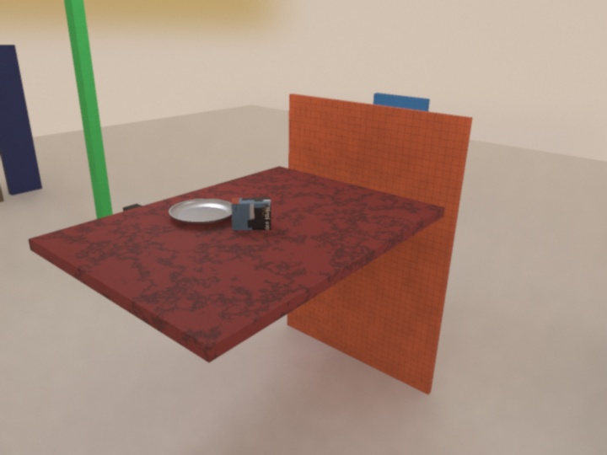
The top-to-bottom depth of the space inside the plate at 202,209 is 1.5cm.
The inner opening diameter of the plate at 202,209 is 15.7cm.
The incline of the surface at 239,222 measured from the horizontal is 90°.
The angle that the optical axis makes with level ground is 23°.
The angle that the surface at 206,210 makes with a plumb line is 89°.
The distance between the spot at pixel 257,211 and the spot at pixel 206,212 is 17.1cm.
